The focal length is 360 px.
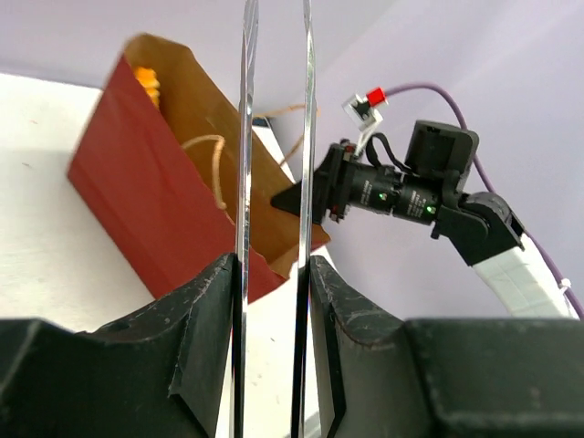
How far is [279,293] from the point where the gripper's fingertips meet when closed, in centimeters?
60.0

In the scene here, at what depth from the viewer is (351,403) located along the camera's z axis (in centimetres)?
6.3

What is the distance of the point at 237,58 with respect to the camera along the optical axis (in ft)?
2.470

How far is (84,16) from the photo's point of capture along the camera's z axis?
0.538 meters

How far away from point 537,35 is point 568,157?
0.219 metres

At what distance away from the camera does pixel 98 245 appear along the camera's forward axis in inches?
21.20

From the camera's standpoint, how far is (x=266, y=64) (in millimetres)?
799

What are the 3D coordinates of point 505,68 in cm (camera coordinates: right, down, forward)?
(40.6, -28.4, 65.4)

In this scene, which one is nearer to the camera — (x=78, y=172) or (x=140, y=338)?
(x=140, y=338)

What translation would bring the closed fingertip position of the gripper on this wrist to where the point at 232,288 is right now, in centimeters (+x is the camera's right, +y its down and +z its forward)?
(-1.5, 0.8, -1.4)

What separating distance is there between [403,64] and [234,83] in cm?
37.9

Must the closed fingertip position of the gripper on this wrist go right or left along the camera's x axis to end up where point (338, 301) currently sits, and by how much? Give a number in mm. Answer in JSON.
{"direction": "right", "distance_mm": 19}

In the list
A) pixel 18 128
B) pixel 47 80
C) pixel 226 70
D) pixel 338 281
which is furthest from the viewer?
pixel 226 70

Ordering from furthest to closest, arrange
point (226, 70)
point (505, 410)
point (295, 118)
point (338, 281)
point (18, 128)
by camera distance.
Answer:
1. point (295, 118)
2. point (226, 70)
3. point (18, 128)
4. point (338, 281)
5. point (505, 410)

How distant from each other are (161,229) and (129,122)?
0.442 ft

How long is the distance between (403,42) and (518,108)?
0.901 feet

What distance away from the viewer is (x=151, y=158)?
0.402 m

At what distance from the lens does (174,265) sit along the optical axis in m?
0.479

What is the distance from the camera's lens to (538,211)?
2.137 ft

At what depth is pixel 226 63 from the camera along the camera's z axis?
2.467 ft

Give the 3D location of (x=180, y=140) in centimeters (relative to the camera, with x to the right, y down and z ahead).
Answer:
(-15.3, -12.0, 52.1)

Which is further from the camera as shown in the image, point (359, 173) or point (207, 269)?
point (359, 173)

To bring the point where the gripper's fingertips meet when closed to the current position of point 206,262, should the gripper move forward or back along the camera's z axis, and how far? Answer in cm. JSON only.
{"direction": "forward", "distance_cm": 28.7}

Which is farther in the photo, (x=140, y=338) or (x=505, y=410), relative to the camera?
(x=140, y=338)

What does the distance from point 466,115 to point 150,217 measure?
2.053 feet

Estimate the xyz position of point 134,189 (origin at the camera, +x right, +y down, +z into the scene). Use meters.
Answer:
(-0.189, -0.042, 0.449)

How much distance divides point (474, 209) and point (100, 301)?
499 mm
